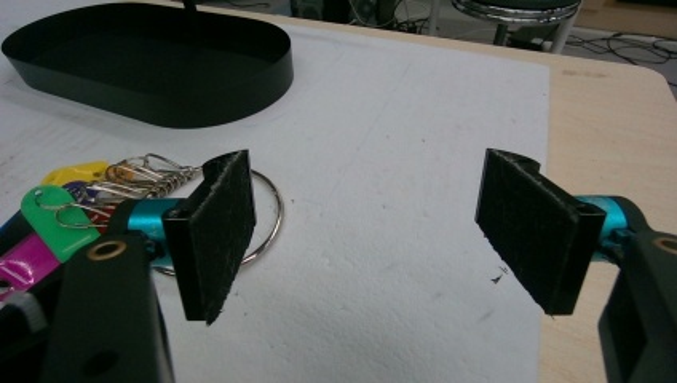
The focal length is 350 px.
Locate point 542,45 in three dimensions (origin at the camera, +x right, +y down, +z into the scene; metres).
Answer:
(1.008, -0.724, 1.693)

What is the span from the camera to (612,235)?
7.8 cm

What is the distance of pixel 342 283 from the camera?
0.559ft

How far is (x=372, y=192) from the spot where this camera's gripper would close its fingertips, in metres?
0.102

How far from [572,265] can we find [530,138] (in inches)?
7.86

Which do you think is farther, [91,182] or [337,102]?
[337,102]

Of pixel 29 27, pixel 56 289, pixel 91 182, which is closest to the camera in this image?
pixel 56 289

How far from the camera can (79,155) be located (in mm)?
249

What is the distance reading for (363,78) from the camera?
0.317m

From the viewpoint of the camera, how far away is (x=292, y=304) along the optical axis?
164 mm

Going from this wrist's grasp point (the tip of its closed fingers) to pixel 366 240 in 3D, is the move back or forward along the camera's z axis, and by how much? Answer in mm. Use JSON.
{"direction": "forward", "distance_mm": 76}

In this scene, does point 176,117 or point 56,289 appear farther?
point 176,117

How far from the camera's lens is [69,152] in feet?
0.829

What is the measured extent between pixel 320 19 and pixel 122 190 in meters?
1.509

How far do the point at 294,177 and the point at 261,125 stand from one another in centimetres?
6.9

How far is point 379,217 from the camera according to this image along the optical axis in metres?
0.199

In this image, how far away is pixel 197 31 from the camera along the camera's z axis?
37.5cm

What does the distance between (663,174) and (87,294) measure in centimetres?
31.4

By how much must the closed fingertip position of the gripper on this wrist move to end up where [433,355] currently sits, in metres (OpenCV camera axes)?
(0.031, 0.060, 0.033)

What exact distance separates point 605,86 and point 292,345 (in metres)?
0.354

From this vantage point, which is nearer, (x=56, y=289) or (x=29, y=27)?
(x=56, y=289)

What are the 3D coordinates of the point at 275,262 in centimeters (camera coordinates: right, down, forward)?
(-3.2, 3.7, 18.0)

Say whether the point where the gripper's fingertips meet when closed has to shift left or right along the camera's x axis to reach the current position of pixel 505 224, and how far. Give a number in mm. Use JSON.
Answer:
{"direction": "right", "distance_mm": 38}

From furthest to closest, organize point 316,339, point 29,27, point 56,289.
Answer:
point 29,27
point 316,339
point 56,289

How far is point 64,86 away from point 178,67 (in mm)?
95

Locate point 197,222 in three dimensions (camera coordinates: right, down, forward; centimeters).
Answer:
(-3.0, 0.6, 7.4)

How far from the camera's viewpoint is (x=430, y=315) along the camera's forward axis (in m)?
0.157
